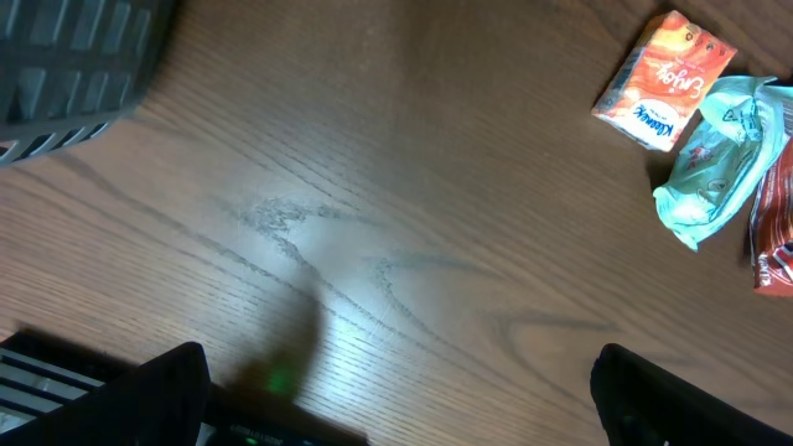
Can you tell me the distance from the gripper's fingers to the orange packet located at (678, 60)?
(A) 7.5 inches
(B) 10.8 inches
(B) 10.8 inches
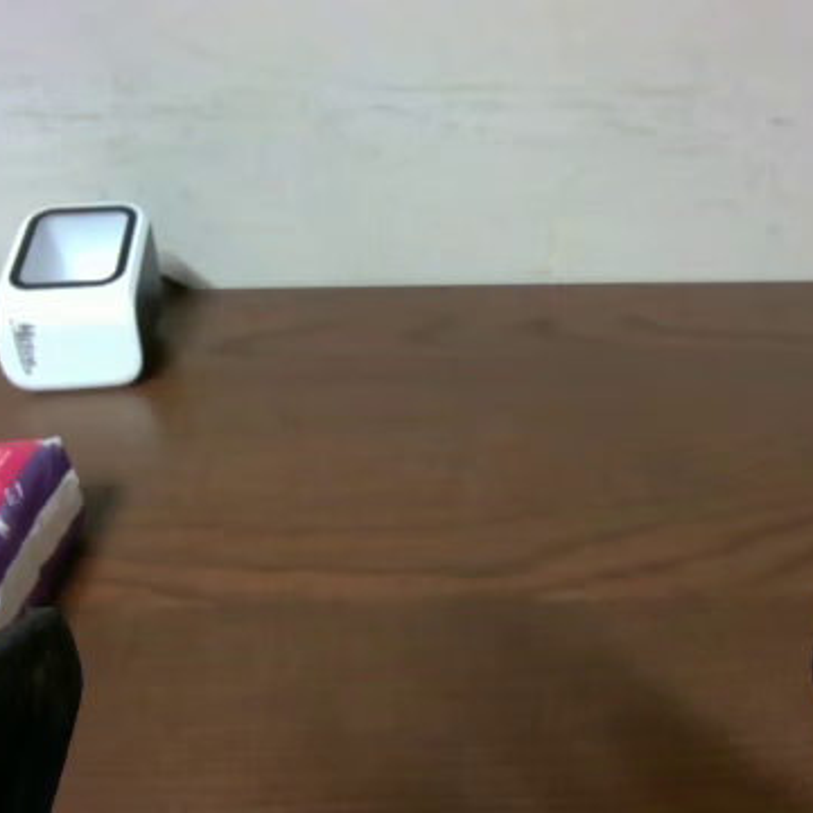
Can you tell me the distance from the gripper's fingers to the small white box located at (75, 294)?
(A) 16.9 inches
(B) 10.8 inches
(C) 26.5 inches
(A) 16.9 inches
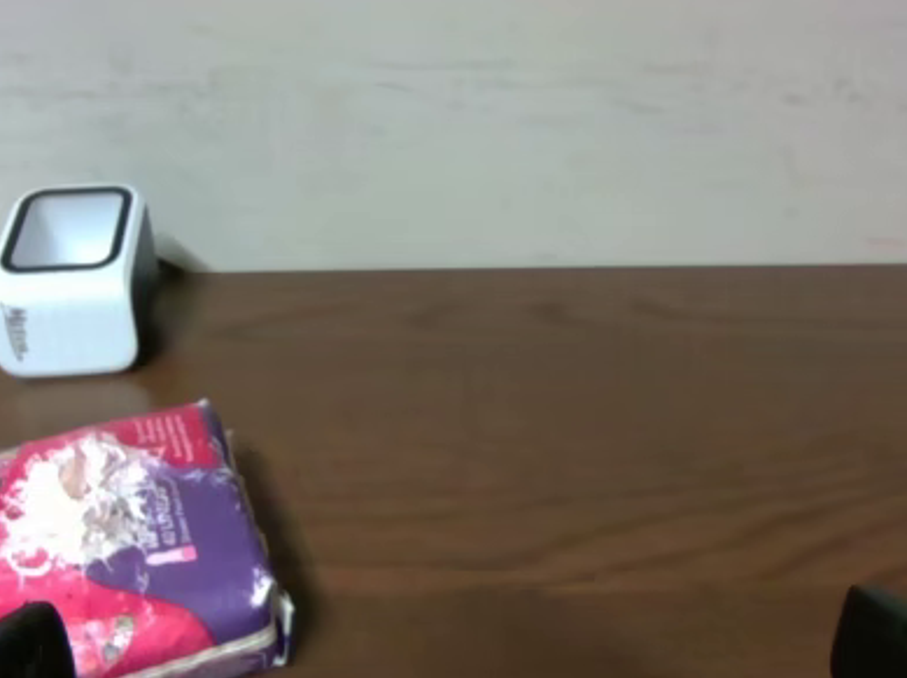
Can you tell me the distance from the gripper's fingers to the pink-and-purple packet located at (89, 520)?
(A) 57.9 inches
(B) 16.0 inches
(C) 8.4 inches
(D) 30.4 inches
(C) 8.4 inches
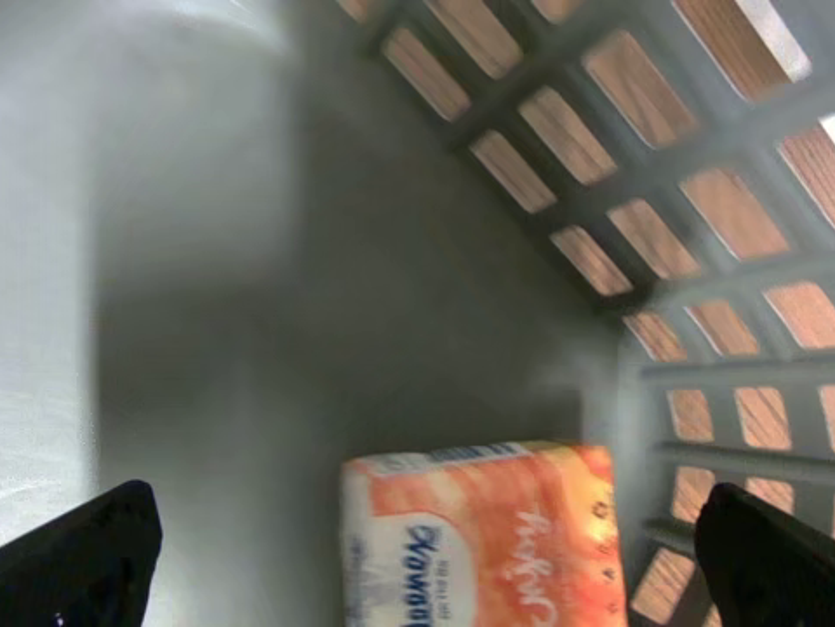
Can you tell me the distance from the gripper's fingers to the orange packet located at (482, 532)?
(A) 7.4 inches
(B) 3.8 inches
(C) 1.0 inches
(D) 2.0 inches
(D) 2.0 inches
